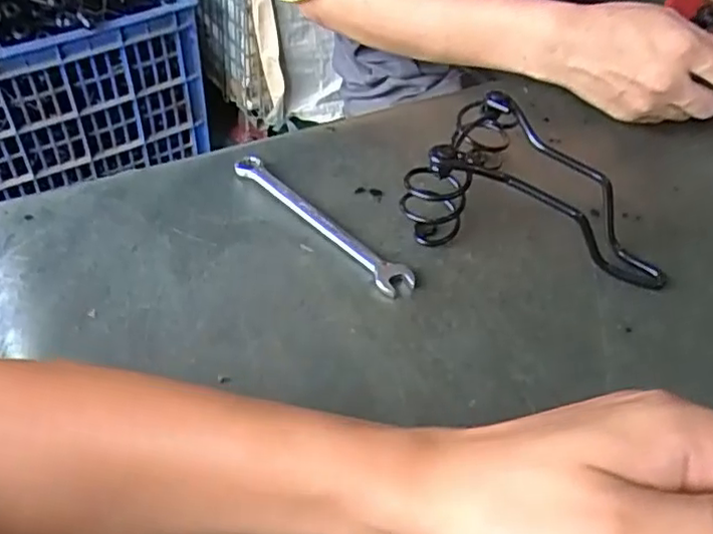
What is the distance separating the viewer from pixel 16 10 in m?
1.21

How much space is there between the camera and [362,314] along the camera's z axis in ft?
1.37

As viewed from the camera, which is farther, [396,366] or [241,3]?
[241,3]

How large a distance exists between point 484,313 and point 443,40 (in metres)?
0.28

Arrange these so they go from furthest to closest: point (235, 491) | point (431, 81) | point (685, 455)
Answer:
point (431, 81) > point (235, 491) > point (685, 455)

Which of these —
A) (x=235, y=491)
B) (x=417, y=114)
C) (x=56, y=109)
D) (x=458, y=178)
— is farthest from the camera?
(x=56, y=109)

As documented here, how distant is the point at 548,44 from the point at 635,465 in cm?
43.1

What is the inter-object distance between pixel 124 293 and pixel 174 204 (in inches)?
3.27

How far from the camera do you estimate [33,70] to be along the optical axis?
1.22m

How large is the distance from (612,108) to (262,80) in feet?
3.48

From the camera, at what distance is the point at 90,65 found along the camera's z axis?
4.150 feet

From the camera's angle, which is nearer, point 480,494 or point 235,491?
point 480,494

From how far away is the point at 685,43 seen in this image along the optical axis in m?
0.50

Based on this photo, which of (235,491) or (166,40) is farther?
(166,40)

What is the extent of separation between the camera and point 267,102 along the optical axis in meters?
1.51

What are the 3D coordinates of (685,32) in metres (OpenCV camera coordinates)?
(0.258, -0.184, 0.517)

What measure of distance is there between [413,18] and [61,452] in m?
0.46

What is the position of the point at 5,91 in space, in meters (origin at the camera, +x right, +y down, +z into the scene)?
(-0.643, -0.321, 1.209)

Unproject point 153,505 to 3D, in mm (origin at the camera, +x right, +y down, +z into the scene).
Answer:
(-79, 93, 258)

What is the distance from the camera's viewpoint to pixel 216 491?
0.823 feet

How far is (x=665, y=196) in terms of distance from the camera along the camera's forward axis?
1.722 ft

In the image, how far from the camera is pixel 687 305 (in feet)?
1.43

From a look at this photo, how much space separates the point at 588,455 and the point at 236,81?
1.46 meters
